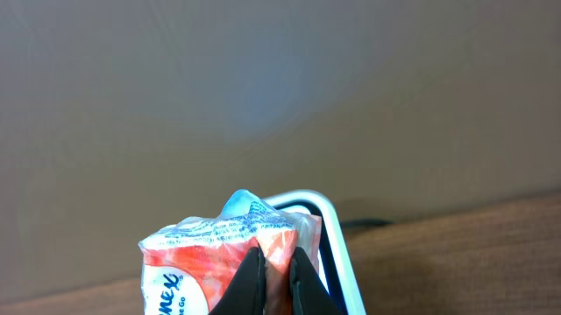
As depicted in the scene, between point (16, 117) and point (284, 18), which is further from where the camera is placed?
point (16, 117)

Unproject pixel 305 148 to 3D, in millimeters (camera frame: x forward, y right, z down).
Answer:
(221, 21, -6)

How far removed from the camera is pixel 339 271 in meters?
0.148

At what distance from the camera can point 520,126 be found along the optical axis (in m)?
0.201

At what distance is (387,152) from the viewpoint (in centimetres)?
21.9

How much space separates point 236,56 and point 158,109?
0.242 ft

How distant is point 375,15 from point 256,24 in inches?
2.91

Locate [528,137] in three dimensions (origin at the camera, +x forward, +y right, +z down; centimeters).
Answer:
(20.5, 18.2, -1.4)

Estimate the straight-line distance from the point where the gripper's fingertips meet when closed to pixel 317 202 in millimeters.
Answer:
94

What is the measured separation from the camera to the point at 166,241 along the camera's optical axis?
0.108 m

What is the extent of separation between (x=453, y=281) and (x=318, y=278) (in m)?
0.176

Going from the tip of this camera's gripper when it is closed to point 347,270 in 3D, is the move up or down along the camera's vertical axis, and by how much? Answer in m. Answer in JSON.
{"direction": "down", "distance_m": 0.025}

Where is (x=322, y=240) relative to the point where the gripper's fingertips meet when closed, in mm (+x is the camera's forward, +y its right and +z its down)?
(69, 26, 14)

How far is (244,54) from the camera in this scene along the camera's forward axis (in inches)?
7.48

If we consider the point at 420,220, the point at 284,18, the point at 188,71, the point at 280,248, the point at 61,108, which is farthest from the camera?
the point at 420,220

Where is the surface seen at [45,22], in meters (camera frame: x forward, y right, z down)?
(0.188, -0.155, -0.090)

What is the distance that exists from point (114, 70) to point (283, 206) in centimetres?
15.4

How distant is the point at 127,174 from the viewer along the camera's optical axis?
246mm

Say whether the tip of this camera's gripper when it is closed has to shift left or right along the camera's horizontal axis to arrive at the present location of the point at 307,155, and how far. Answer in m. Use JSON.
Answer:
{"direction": "right", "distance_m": 0.023}

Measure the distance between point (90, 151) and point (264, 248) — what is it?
212mm

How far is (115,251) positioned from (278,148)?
0.215 meters

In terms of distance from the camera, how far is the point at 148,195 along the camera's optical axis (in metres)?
0.256

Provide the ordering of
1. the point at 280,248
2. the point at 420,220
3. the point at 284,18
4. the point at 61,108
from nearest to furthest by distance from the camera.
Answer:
the point at 280,248 < the point at 284,18 < the point at 61,108 < the point at 420,220

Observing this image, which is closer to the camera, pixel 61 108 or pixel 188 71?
pixel 188 71

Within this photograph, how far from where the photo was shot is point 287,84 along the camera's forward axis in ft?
0.649

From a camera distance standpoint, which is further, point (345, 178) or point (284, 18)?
point (345, 178)

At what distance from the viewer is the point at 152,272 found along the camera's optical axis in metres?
0.107
